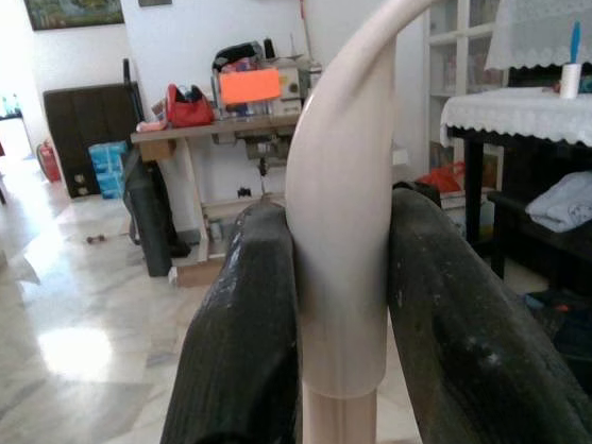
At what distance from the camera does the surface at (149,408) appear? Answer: The depth is 49.3 in.
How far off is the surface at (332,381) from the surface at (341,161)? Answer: 2.0 in or so.
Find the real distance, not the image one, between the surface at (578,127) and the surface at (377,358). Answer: 50.8 in or so.
